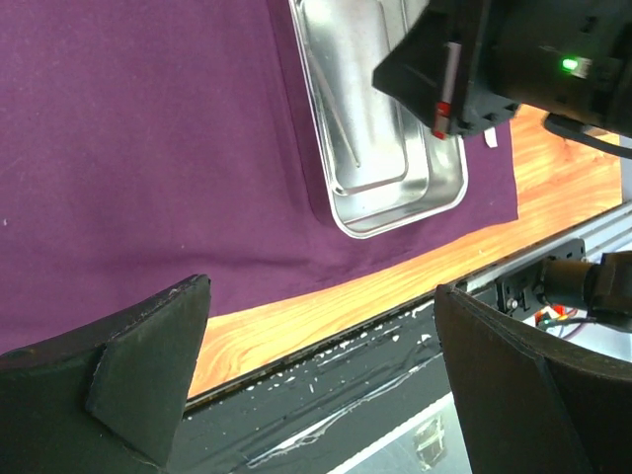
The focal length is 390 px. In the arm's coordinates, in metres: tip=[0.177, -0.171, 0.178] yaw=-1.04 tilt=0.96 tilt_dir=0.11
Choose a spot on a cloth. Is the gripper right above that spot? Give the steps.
Cloth: pixel (161, 162)
Spot straight below the gripper: (213, 256)
Error right in the picture ≈ -0.037 m
Error up in the picture ≈ 0.067 m
Picture right, in the arm's axes = (cos(yaw), sin(yaw)) = (cos(-1.04), sin(-1.04)) = (0.506, -0.862)
Picture up, in the arm's axes = (-sin(yaw), cos(yaw)) = (0.862, 0.506)
Move = error right × picture right + error up × picture up = -0.037 × (0.506, -0.862) + 0.067 × (0.862, 0.506) = (0.039, 0.066) m
Goal = tip + move = (0.177, -0.171) + (0.039, 0.066) = (0.216, -0.105) m
Length of the move = √(0.039² + 0.066²) = 0.077 m
Lined up (within 0.02 m)? 0.077 ≥ 0.02, so no
